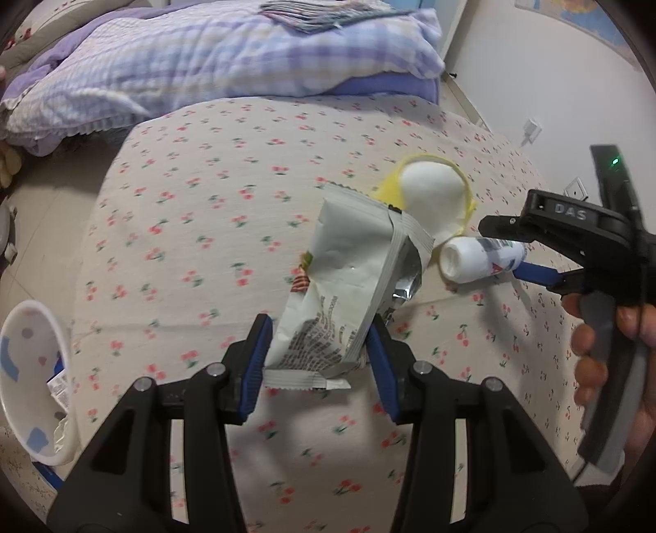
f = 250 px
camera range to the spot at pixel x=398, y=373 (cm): 7.2
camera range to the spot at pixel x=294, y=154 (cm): 24.6
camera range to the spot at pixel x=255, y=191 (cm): 21.6
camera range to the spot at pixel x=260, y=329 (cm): 9.8
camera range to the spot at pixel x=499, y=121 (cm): 94.6
